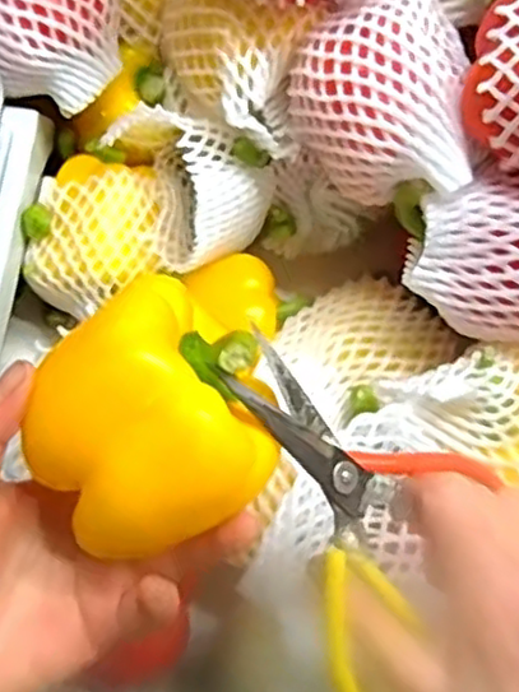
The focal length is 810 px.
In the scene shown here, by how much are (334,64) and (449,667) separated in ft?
0.869

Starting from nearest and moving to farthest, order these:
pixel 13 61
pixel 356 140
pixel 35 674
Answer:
1. pixel 35 674
2. pixel 356 140
3. pixel 13 61

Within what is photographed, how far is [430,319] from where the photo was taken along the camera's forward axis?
45.4cm

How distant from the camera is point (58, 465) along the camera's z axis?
0.922 feet

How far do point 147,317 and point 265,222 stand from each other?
22.8 cm

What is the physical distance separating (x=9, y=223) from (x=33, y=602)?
0.739 feet

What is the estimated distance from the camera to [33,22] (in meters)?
0.419

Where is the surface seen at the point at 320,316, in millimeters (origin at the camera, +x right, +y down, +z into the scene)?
(34, -17, 455)

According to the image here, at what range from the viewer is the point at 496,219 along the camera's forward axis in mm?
362

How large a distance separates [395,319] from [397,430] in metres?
0.077

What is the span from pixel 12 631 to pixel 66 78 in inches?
11.34

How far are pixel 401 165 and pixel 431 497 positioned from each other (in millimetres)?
155

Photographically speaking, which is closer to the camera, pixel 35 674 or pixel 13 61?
pixel 35 674

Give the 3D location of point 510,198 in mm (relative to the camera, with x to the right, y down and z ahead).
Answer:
(113, -67, 366)

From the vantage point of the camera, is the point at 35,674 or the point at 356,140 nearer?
the point at 35,674

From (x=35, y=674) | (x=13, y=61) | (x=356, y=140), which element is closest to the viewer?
(x=35, y=674)

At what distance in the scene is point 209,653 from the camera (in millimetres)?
454

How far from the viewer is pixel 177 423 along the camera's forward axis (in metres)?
0.270

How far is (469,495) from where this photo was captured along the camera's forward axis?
0.315 metres

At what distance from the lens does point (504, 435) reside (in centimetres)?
38.3

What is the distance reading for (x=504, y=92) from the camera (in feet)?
1.110

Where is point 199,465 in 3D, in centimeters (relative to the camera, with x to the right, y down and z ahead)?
(-2.0, 3.9, 27.5)
